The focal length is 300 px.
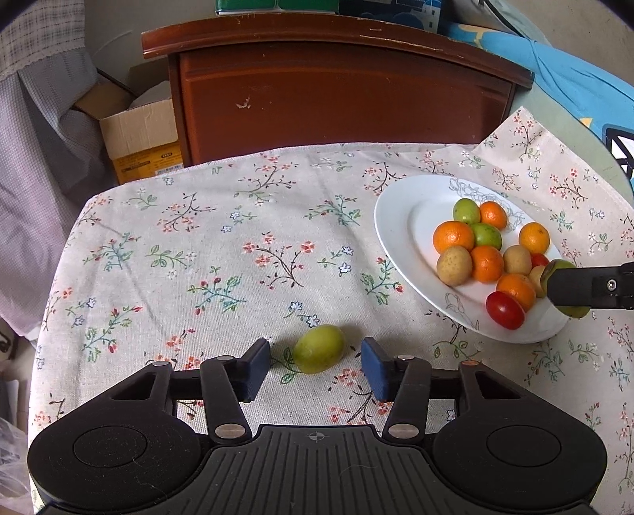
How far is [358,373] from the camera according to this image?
0.16 meters

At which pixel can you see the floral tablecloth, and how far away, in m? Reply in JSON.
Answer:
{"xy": [222, 253], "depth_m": 0.218}

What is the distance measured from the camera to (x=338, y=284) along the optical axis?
0.20 metres

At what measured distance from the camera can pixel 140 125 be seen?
0.33 meters

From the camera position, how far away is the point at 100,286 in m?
0.18

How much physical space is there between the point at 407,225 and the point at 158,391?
0.22 meters

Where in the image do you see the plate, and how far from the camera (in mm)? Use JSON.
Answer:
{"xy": [400, 221], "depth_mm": 239}

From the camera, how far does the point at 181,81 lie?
0.738 ft

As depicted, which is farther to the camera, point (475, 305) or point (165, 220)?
point (165, 220)

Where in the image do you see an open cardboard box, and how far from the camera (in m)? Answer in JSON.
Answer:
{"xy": [138, 138], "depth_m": 0.343}

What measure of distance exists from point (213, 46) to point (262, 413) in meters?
0.29

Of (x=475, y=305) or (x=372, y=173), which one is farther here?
(x=372, y=173)

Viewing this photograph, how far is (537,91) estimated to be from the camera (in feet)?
0.91

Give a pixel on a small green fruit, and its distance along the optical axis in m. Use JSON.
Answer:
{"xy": [319, 349], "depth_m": 0.152}

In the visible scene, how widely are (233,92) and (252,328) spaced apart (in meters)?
0.23

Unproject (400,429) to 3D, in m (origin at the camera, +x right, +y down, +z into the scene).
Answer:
(0.019, 0.037, 0.061)

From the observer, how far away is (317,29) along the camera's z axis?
0.20 metres

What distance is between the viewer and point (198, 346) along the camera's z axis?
166 millimetres

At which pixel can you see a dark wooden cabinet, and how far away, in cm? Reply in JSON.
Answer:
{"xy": [340, 103], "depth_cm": 28.6}

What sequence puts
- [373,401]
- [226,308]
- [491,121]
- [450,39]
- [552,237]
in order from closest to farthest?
[373,401] → [226,308] → [450,39] → [552,237] → [491,121]

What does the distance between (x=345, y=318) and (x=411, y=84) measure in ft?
0.92

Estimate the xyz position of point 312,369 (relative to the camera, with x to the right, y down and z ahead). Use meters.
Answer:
(-0.003, 0.051, 0.152)
